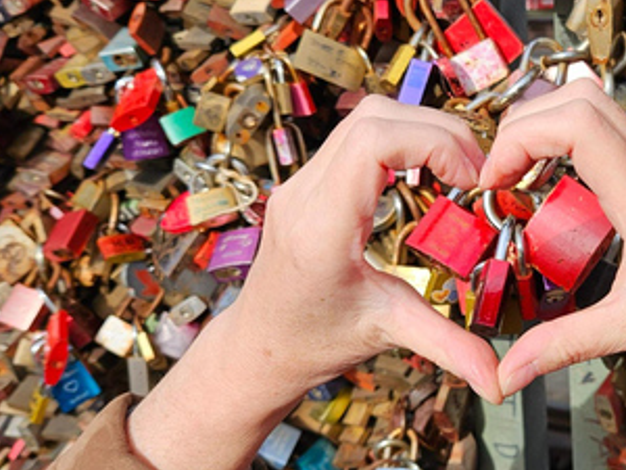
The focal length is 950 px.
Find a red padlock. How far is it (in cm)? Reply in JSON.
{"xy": [493, 287], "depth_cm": 45.7}
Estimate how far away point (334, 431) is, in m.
0.74
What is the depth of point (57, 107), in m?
0.78
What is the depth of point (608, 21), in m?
0.53
